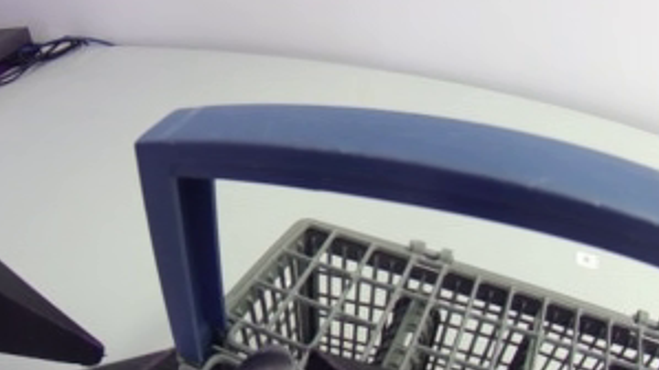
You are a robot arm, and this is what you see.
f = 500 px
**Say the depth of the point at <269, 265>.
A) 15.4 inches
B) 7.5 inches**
B

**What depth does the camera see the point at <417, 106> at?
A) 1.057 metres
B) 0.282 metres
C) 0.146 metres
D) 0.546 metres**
D

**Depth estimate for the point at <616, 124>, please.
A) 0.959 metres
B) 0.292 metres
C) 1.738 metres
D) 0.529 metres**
D

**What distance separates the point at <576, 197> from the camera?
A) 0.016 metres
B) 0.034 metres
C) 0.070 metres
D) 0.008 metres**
C

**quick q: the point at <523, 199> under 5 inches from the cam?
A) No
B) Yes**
B

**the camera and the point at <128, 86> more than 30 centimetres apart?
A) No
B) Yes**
B

